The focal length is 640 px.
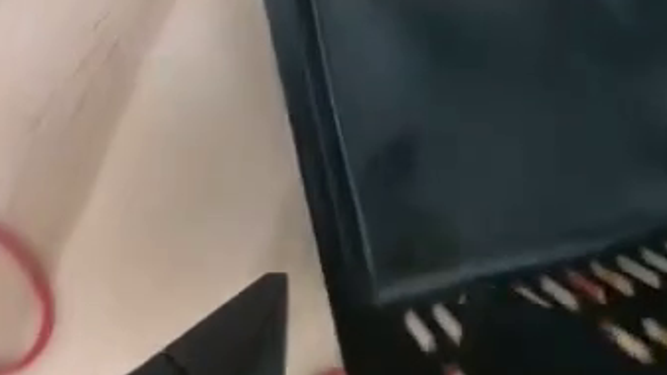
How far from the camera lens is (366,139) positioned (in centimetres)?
14.8

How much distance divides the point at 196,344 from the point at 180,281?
0.075 m

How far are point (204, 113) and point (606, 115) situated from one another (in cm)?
10.1

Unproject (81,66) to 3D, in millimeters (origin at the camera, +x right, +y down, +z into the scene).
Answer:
(-56, -27, 141)

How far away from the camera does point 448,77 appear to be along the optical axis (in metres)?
0.152

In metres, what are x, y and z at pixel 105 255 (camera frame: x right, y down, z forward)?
(-0.052, 0.016, 0.145)

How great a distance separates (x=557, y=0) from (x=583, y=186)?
47 millimetres

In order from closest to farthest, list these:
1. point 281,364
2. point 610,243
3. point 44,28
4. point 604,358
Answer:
point 604,358, point 281,364, point 44,28, point 610,243

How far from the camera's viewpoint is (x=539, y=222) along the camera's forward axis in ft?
0.523

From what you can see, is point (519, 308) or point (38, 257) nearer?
point (519, 308)

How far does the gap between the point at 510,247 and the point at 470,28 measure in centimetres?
5.4

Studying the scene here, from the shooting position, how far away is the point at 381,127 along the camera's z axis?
0.488 feet

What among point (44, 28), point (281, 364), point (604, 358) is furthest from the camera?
point (44, 28)

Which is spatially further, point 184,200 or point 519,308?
point 184,200

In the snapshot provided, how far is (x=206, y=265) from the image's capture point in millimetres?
149

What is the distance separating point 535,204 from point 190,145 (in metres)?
0.085

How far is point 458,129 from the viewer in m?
0.153

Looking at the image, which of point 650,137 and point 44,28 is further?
point 650,137

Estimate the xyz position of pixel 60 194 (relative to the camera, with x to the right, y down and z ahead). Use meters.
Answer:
(-0.061, 0.002, 0.142)

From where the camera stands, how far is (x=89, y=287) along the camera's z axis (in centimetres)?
14.4

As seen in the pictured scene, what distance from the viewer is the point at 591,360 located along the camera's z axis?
0.240ft

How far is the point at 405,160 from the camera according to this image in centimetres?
15.1
